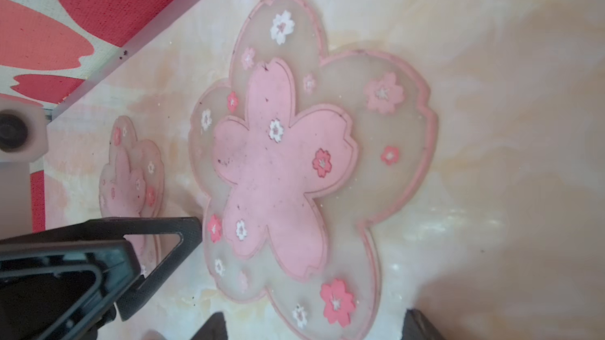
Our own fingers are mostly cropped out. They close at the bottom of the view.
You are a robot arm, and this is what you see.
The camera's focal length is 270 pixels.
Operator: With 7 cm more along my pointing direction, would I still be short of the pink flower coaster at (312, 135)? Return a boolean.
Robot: False
